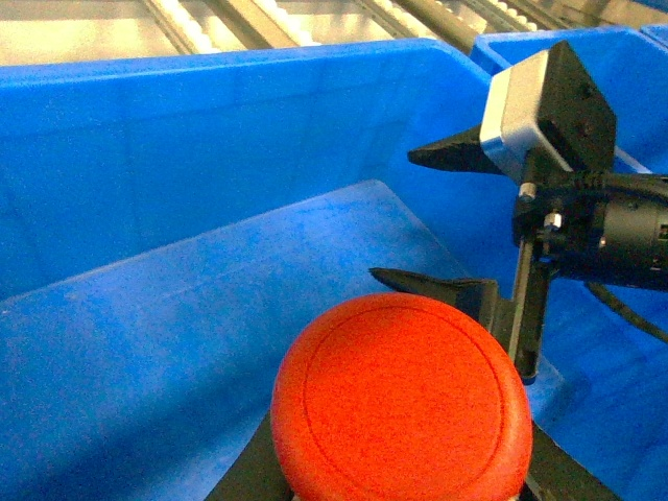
Please identify which of the glossy domed red button near (402, 402) and point (130, 238) is nearest the camera.
A: point (130, 238) B: the glossy domed red button near (402, 402)
Answer: B: the glossy domed red button near (402, 402)
Is the camera closer to point (266, 295) than to point (334, 315)?
A: Yes B: No
Answer: B: No
How much farther away does point (156, 141) sit than point (476, 382)?
A: 68.1 centimetres B: 19.9 centimetres C: 36.8 centimetres
Answer: B: 19.9 centimetres
If I drew a straight line from point (266, 295) to the glossy domed red button near (402, 402), how long would it be?
A: 30.5 centimetres B: 20.4 centimetres
Answer: A: 30.5 centimetres
depth from camera for point (580, 124)
A: 17.3 centimetres B: 8.8 centimetres
Answer: A: 17.3 centimetres
Depth of point (468, 381) from the viewer?
A: 13.7 centimetres B: 6.4 centimetres
Answer: B: 6.4 centimetres
Between point (334, 315) and point (468, 381), how far is it?
A: 0.5 centimetres B: 2.4 centimetres C: 1.1 centimetres
Answer: B: 2.4 centimetres
